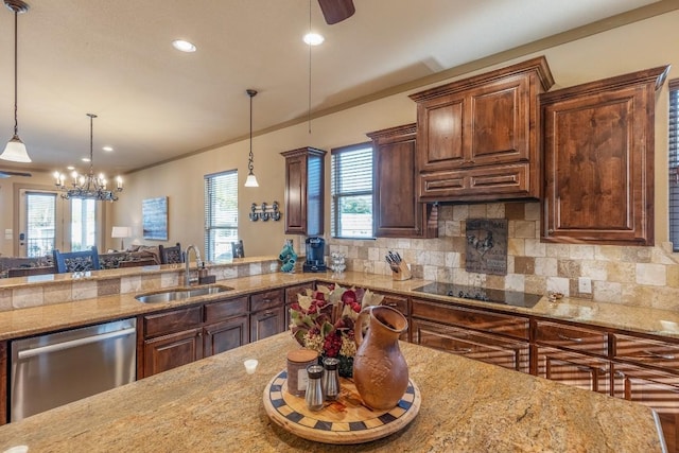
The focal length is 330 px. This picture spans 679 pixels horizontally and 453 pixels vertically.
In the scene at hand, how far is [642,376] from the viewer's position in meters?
1.83

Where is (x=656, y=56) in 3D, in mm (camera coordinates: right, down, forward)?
(2142, -1148, 2246)

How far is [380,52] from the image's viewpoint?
2.85 m

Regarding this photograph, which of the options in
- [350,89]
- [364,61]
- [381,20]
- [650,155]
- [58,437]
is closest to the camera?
[58,437]

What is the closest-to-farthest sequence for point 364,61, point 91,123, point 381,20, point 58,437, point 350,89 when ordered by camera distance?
point 58,437 → point 381,20 → point 364,61 → point 350,89 → point 91,123

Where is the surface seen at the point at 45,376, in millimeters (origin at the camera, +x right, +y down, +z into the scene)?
(-1658, 842, 1870)

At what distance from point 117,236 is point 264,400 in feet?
27.8

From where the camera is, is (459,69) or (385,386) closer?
(385,386)

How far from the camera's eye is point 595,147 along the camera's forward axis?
7.25 ft

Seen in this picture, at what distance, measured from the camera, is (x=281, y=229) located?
469 cm

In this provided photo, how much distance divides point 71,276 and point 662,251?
4221mm

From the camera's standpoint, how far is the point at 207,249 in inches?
239

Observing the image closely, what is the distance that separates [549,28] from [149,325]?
11.9ft

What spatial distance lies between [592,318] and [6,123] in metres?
6.98

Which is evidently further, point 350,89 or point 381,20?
point 350,89

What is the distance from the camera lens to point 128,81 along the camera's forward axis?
11.1 feet

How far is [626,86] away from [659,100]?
12.3 inches

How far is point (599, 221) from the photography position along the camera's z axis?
2201 mm

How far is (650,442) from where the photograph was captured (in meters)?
0.87

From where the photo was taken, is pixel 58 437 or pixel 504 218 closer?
pixel 58 437

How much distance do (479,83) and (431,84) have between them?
2.81ft

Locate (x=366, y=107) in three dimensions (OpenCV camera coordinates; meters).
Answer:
(0.31, -1.36, 3.79)

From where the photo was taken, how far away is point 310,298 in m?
1.15
